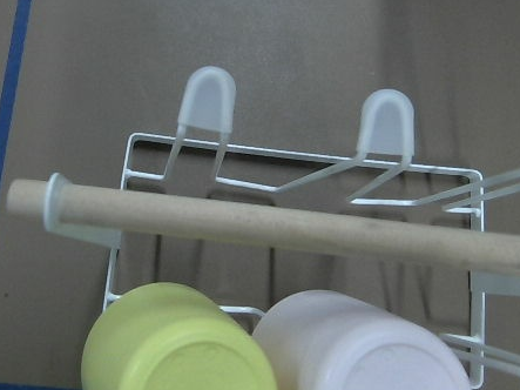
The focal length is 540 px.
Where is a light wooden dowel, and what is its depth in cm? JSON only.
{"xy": [174, 215], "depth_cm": 18.0}
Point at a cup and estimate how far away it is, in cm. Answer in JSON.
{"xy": [170, 368], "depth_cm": 18.3}
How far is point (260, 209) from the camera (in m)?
0.183
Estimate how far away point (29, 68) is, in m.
0.377
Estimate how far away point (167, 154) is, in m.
0.362
